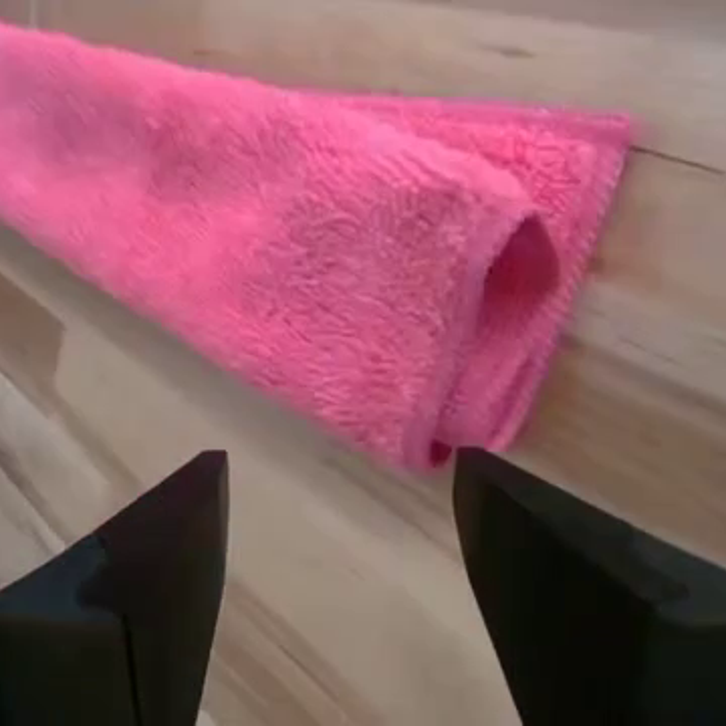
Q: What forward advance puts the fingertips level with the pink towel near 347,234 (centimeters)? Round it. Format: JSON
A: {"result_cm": 6}
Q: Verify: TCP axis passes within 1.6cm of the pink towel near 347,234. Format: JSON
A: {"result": false}
